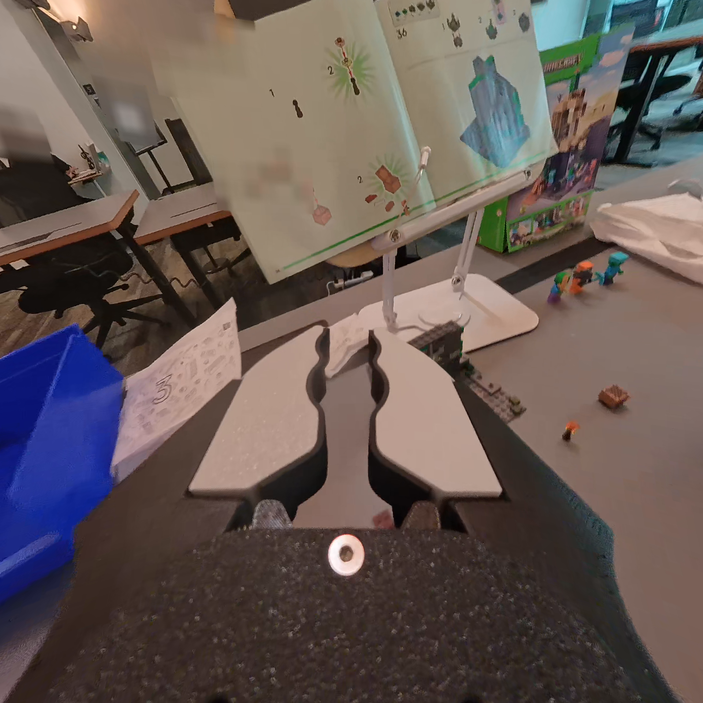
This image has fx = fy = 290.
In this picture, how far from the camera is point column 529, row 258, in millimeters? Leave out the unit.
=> 517
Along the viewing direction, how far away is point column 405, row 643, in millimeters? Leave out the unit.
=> 40
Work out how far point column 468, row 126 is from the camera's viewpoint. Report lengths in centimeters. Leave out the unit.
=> 30.4
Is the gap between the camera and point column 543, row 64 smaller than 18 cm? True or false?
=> False
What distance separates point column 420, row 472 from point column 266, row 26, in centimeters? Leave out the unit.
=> 32.5
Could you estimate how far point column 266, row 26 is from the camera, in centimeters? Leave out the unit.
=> 22.3
